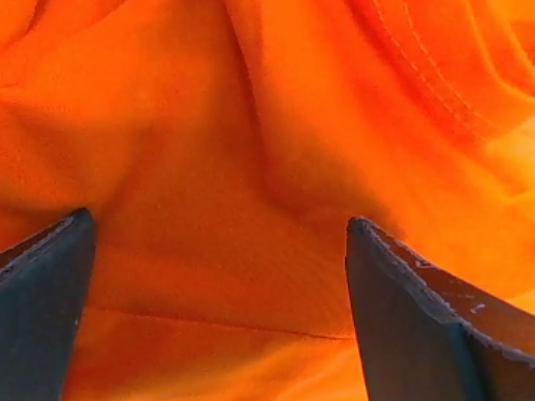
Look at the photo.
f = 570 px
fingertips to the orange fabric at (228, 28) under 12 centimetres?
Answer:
yes
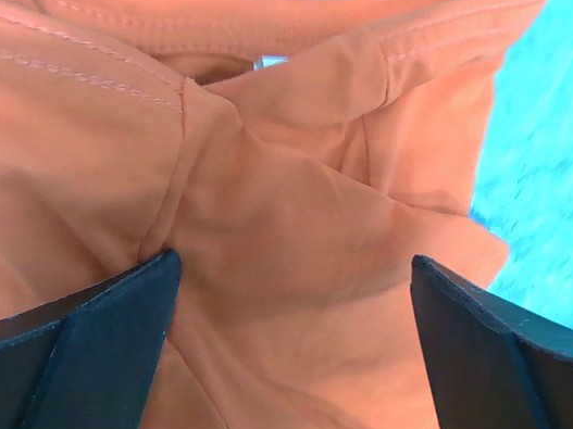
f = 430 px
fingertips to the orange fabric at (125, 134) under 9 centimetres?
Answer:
yes
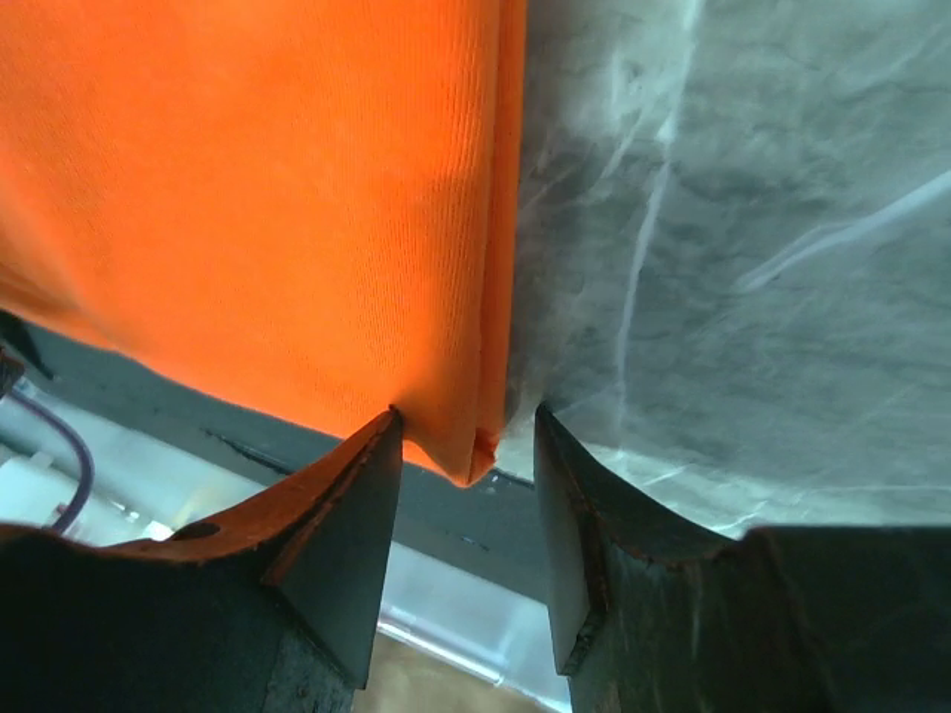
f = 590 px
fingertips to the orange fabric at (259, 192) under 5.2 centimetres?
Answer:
no
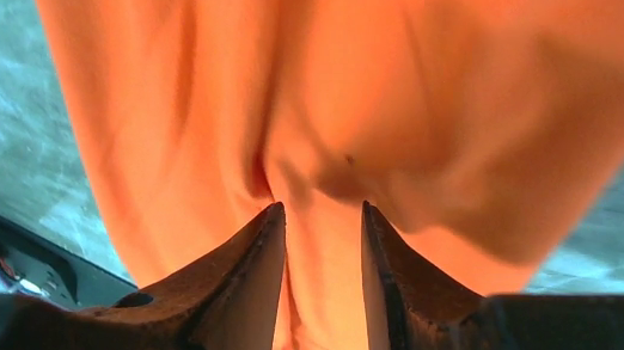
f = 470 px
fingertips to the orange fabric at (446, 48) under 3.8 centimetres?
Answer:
no
